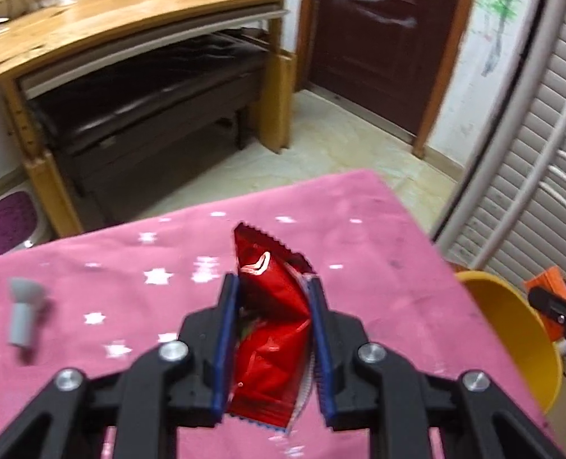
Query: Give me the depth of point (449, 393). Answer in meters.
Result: 0.068 meters
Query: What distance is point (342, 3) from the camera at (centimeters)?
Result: 148.9 centimeters
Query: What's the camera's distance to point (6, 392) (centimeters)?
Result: 16.2 centimeters
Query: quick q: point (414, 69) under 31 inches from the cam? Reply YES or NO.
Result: NO
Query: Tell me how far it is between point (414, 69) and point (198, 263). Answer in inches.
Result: 62.7 inches
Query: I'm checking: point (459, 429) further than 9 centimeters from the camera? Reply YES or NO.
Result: NO
